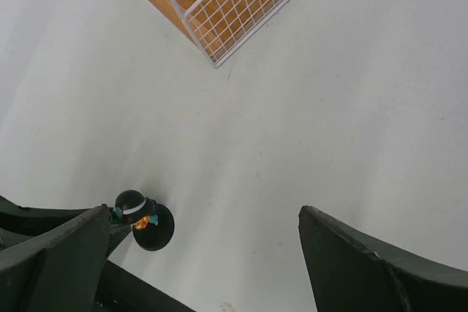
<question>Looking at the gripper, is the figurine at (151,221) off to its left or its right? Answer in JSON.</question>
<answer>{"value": "left"}</answer>
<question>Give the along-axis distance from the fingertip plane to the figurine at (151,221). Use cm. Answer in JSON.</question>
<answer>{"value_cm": 7.9}</answer>
